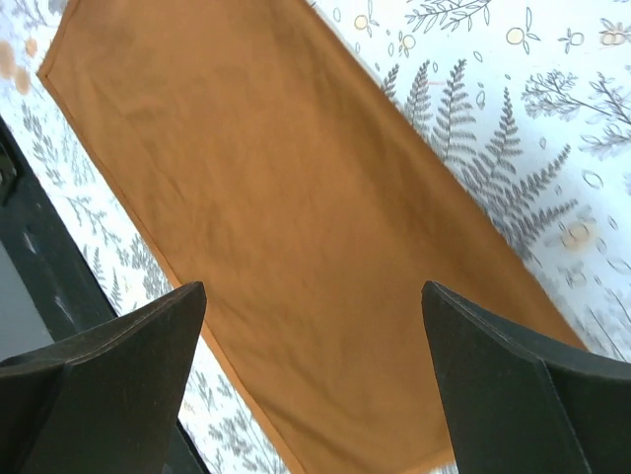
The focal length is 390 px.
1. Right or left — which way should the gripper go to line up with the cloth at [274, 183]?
left
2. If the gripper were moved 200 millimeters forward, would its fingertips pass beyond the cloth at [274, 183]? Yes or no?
yes
